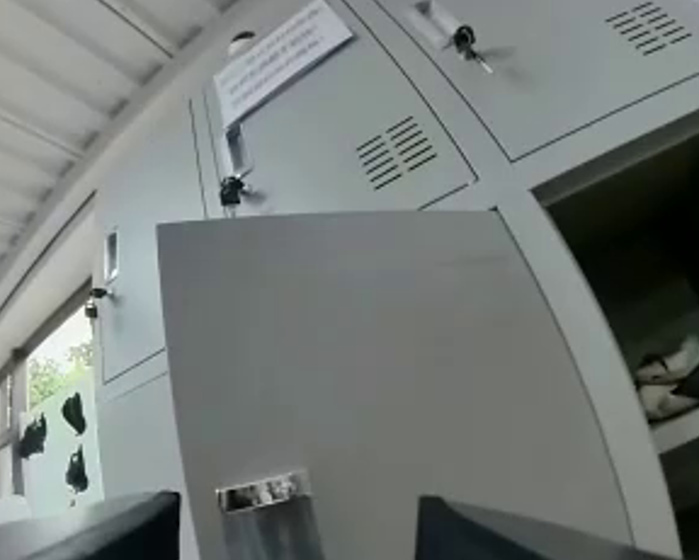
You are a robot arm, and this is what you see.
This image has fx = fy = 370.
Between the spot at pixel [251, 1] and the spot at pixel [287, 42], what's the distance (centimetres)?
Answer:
116.8
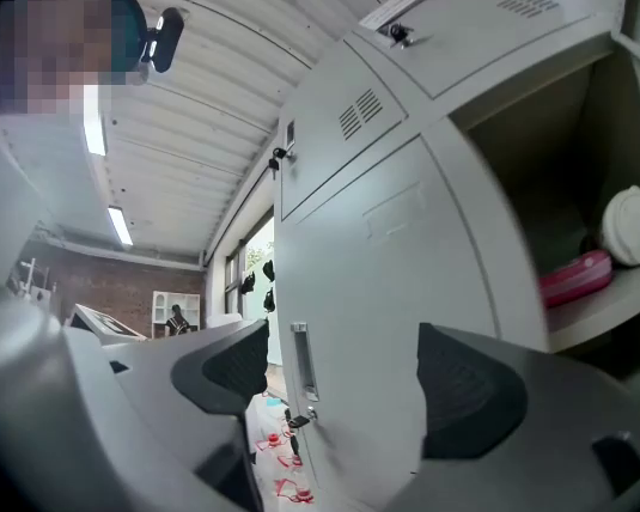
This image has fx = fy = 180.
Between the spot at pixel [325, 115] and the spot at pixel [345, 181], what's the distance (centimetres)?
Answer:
17.0
